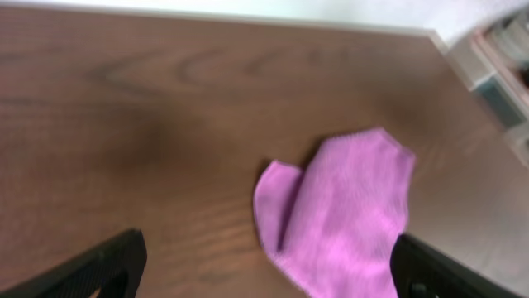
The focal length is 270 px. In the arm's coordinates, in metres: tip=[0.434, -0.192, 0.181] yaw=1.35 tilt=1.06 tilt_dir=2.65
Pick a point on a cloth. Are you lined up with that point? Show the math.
Cloth: at (331, 210)
Spot straight below the gripper: (175, 283)
Gap right in the image ≈ 0.160 m
Gap up in the image ≈ 0.082 m
Image right, in the arm's axes = (cos(yaw), sin(yaw)) = (cos(1.35), sin(1.35)) = (0.219, 0.976)
Image up, in the arm's axes = (-sin(yaw), cos(yaw)) = (-0.976, 0.219)
Move = gap right × image right + gap up × image up = 0.160 × (0.219, 0.976) + 0.082 × (-0.976, 0.219) = (-0.045, 0.174) m
Target = tip + move = (0.434, -0.192) + (-0.045, 0.174) = (0.389, -0.018) m
Distance to move = √((-0.045)² + 0.174²) = 0.180 m
Lined up (within 0.02 m)? 0.180 ≥ 0.02, so no
